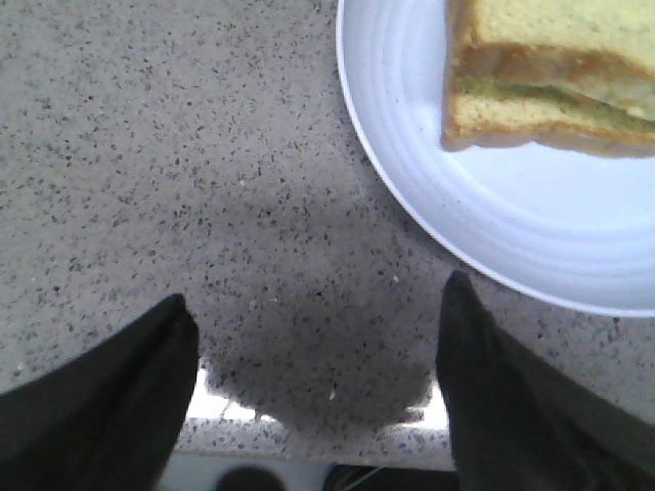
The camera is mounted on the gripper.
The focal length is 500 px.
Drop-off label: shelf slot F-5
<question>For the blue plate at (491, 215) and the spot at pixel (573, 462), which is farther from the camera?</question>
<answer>The blue plate at (491, 215).</answer>
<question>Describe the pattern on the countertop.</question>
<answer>Dark and light speckles</answer>
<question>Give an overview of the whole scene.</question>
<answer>A pale plate holding a sandwich sits at the upper right of a grey speckled countertop. Two dark, blurry gripper fingers reach in from the bottom of the view. Bright light reflects off the counter near its front edge.</answer>
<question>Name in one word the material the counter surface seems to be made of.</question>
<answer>Stone</answer>
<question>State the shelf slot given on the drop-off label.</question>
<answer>Slot F-5</answer>
